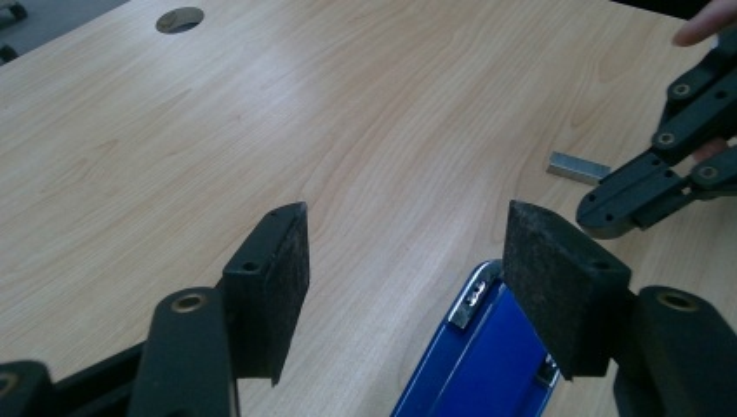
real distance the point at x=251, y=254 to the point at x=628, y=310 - 72 mm
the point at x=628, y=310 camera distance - 68 mm
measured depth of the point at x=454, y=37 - 336 mm
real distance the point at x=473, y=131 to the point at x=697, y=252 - 149 mm
